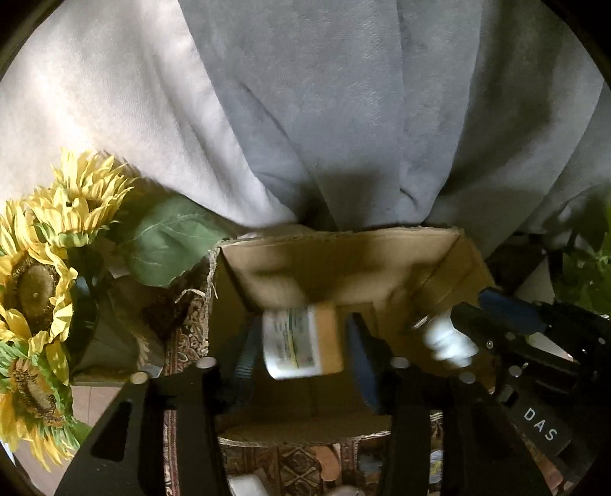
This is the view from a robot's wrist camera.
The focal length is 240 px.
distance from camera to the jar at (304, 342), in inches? 3.7 inches
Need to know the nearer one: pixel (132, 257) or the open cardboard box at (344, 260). pixel (132, 257)
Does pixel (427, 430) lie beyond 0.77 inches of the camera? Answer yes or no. yes
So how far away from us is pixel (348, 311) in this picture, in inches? 11.6 inches
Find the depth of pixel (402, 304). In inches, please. 11.8 inches
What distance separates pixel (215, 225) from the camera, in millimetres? 196 millimetres
